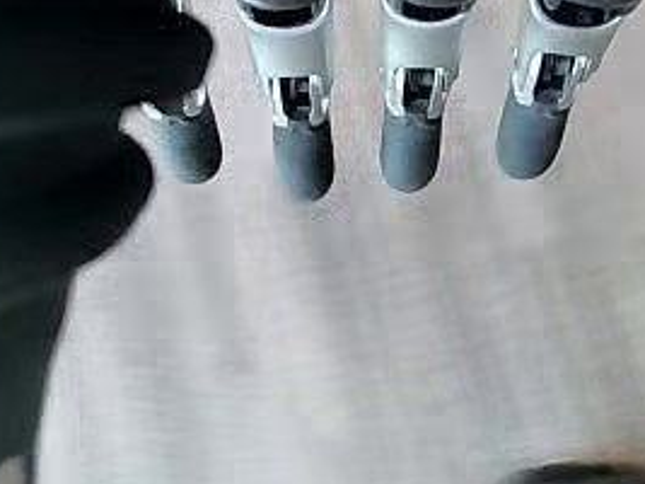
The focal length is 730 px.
**Tell which is farther away: the point at (351, 482) or the point at (83, 153). Answer in a sentence.**
Comparing the point at (351, 482) with the point at (83, 153), the object at greater depth is the point at (351, 482).

**From the camera's point of view, is the point at (612, 10) or the point at (146, 340) farther away? Answer in a sentence.**
Between the point at (612, 10) and the point at (146, 340), the one that lies farther from the camera is the point at (146, 340).

**What's the 3D distance the point at (105, 105) to the point at (281, 93) (centimetres)? Answer in a sentence.**
The point at (281, 93) lies at a distance from the point at (105, 105) of about 9.8 cm.

**Say whether the point at (105, 105) sits closer to the lens than the point at (112, 274) does. Write 1 for yes and 0 for no.**
1

